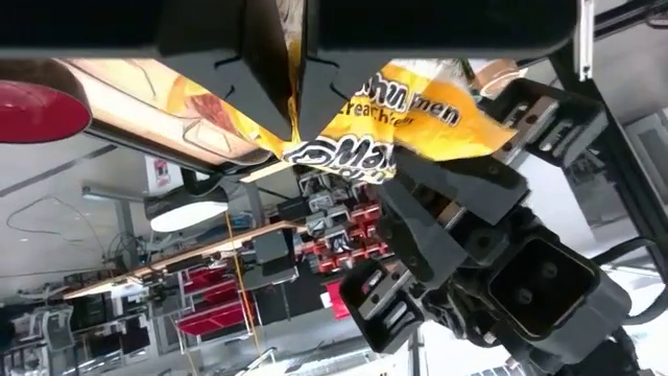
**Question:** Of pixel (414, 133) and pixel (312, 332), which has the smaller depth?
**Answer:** Pixel (414, 133).

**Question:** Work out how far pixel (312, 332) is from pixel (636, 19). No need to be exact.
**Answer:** 16 ft.

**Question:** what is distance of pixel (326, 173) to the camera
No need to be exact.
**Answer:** 8 ft.

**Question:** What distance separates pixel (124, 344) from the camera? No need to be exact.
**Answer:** 15 ft.

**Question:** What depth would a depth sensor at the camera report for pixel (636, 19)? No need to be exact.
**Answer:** 2 ft.

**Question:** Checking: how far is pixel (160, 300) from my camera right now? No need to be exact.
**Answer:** 10 ft.

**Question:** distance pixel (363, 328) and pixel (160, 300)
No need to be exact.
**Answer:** 11 ft.

